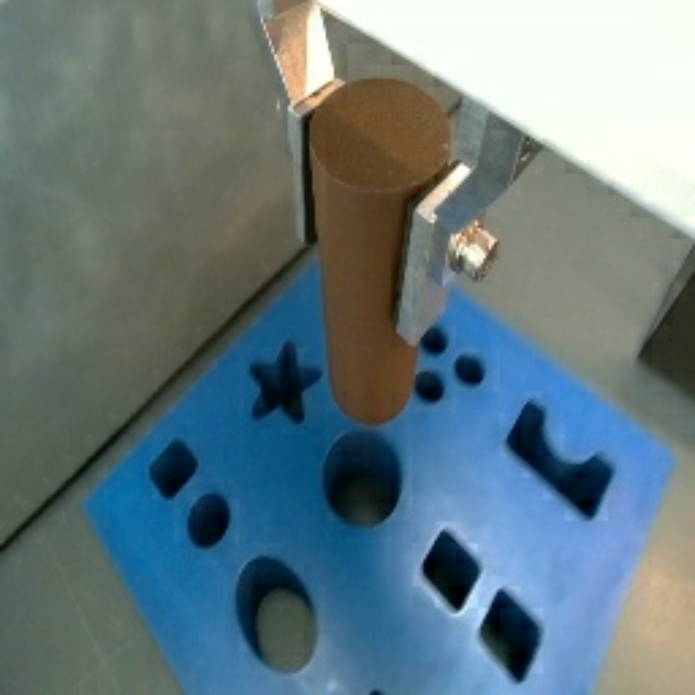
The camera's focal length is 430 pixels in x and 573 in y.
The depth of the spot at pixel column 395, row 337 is 15.6 centimeters.
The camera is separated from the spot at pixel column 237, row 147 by 33.8 centimeters.
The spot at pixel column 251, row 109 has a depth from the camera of 34.3 centimeters.
